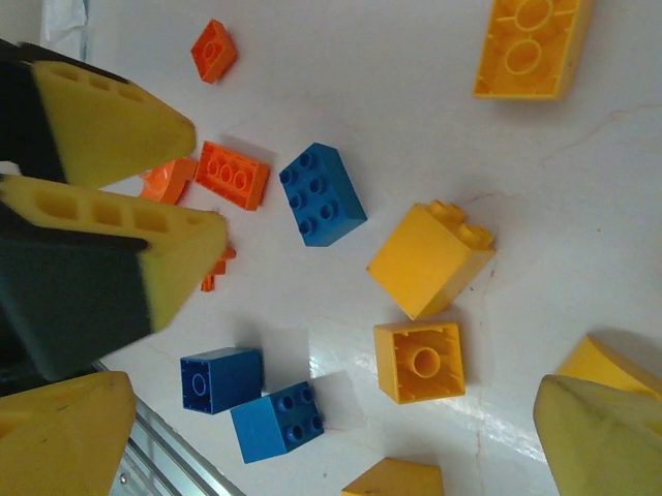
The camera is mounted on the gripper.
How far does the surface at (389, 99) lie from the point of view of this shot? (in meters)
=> 0.212 m
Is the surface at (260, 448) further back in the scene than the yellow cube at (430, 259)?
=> yep
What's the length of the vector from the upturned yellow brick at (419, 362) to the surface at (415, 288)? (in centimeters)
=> 3.7 cm
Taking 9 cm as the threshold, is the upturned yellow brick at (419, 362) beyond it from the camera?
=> yep
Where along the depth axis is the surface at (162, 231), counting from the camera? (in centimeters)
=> 12.3 cm
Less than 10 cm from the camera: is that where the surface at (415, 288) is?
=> nope
